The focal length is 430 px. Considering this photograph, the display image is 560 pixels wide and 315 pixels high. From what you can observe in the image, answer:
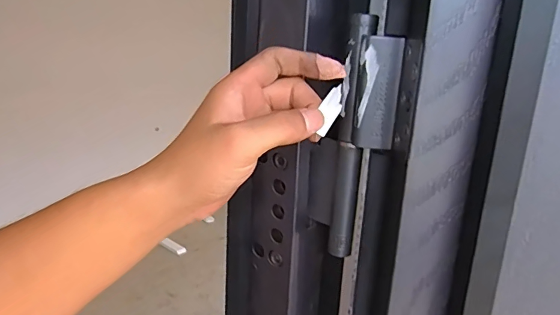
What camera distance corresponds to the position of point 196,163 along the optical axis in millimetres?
268

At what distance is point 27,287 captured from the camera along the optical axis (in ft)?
0.922

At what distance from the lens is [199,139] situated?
27.3 cm

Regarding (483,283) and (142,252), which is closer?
(483,283)

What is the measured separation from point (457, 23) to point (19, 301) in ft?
1.074

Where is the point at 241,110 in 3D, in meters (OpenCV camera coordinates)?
(-0.027, -0.032, 0.296)

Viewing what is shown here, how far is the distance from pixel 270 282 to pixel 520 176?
254 mm

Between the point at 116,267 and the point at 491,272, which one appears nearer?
the point at 491,272

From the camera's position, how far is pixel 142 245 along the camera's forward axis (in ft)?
0.998

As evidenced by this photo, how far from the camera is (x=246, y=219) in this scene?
1.395ft

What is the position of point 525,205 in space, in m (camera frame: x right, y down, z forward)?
(0.149, 0.029, 0.261)

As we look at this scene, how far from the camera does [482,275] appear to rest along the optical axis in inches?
10.52

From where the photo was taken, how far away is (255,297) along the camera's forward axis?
1.458 ft

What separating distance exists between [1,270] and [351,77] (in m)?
0.280

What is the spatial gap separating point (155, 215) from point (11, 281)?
10.1 cm

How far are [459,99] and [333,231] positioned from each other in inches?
6.43

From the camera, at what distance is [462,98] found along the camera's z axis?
271 millimetres

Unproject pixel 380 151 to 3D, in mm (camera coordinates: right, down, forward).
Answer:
(78, -5, 336)

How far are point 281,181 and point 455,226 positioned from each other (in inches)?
6.22

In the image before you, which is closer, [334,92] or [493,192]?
[493,192]

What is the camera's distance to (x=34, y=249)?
0.935 feet
